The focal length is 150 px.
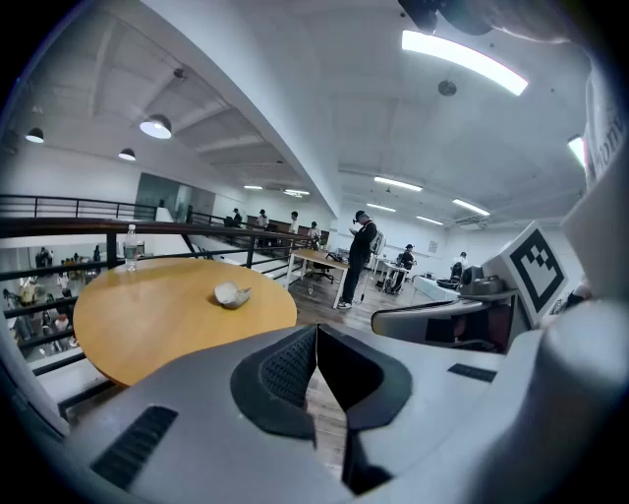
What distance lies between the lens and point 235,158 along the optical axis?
494.2 centimetres

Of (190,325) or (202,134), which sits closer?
(190,325)

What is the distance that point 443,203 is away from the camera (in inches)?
181.15

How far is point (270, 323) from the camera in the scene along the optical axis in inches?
20.27

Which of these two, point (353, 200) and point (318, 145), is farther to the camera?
point (353, 200)

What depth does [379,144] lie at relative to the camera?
301.1 cm

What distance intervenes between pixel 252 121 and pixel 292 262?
6.597ft

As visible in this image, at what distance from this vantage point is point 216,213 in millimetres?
6124

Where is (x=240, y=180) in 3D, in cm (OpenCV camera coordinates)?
(-356.7, -331.4, 623.9)

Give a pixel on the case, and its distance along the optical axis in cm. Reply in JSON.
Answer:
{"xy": [231, 294], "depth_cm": 59.8}

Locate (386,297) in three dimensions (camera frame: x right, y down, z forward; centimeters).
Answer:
(177.0, 118.0, 337.7)

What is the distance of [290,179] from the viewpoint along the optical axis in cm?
593.1

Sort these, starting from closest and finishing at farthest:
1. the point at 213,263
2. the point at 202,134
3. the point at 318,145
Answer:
the point at 213,263
the point at 318,145
the point at 202,134

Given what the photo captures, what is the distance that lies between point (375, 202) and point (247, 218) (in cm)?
560.5

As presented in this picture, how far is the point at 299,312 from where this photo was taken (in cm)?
198.0

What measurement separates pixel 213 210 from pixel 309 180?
5.757 metres

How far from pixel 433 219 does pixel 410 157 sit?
3.845 m

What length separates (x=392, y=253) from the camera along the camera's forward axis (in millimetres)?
5792
